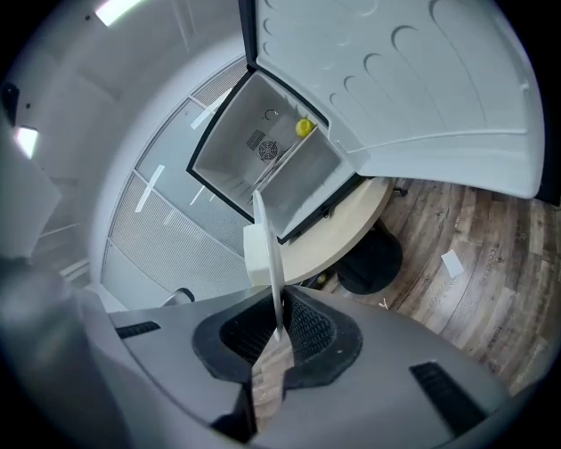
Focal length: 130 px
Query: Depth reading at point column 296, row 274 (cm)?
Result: about 38.3 centimetres
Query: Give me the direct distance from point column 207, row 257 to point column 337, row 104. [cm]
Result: about 174.2 centimetres
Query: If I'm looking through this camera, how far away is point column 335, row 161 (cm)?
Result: about 49.8 centimetres
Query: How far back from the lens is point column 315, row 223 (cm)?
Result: about 48.2 centimetres
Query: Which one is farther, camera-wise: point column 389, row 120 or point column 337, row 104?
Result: point column 337, row 104
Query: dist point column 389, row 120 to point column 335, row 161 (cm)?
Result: about 35.9 centimetres
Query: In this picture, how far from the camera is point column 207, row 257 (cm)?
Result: about 148.9 centimetres
